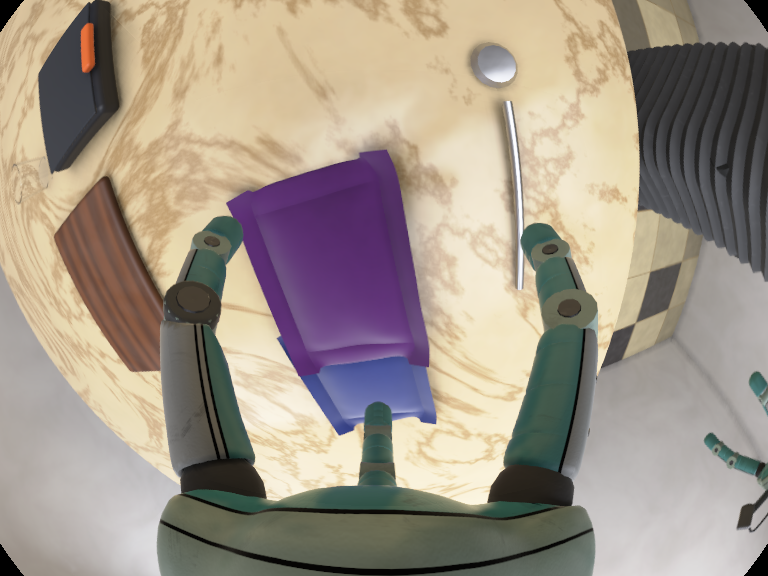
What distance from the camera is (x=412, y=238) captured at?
0.715 feet

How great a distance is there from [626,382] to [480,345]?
6.209 feet

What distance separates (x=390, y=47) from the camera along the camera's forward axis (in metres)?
0.143

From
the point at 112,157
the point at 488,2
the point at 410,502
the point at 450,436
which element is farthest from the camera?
the point at 450,436

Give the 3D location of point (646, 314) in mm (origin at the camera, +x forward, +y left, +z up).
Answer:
(1227, -1703, -172)

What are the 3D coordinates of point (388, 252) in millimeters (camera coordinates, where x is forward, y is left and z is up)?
(208, -3, 27)

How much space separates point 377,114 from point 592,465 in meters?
1.733

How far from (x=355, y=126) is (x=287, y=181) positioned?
0.065 meters

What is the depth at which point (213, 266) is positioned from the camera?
8.1 cm

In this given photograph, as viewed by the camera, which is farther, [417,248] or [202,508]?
[417,248]

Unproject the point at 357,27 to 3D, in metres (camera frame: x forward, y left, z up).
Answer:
(0.134, 0.019, 0.184)

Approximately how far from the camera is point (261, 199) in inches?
7.76

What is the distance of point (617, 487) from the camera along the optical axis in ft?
2.593

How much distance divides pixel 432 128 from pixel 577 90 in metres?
0.134

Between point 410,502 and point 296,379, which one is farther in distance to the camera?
point 296,379

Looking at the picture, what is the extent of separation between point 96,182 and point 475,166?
0.394 m

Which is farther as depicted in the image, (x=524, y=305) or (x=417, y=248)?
(x=524, y=305)

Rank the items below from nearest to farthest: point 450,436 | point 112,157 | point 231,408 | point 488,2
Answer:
point 231,408, point 488,2, point 112,157, point 450,436

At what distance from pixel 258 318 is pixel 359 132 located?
0.197m

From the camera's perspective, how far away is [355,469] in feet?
1.432

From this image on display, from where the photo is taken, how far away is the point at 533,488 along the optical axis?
0.037m

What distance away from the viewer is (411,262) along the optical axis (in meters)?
0.201

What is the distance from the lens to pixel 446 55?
14.5 centimetres
